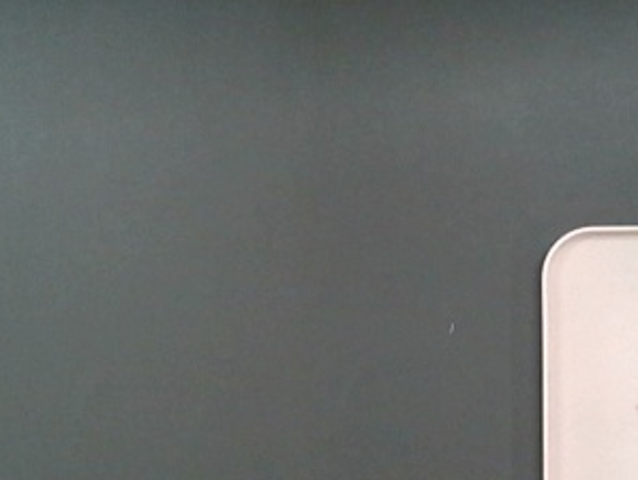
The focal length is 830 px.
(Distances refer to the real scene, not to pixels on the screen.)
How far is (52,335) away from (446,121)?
0.334m

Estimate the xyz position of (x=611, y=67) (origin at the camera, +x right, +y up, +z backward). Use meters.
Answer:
(0.206, 0.121, -0.581)

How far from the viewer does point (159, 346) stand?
0.626 metres

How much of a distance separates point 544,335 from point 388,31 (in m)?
0.244

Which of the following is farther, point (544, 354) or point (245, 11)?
point (245, 11)

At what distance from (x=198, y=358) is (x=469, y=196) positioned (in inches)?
9.19

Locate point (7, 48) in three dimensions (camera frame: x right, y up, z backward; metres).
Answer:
(-0.227, 0.138, -0.652)

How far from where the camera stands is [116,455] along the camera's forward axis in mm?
629

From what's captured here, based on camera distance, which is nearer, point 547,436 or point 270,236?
point 547,436

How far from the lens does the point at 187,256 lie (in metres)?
0.625

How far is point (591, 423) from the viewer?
572 millimetres

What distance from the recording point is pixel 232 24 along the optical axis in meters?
0.626

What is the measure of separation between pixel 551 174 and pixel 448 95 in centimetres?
9.3

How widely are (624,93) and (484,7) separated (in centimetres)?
11.5

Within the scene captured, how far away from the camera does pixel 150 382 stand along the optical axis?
62.6 centimetres

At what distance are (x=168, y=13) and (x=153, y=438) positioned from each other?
1.023ft

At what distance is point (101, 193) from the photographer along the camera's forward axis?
2.091 feet

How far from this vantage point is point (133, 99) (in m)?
0.636

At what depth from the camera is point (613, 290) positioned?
0.574 m

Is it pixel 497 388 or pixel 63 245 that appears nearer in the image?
pixel 497 388

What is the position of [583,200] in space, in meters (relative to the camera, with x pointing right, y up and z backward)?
(0.189, 0.028, -0.581)
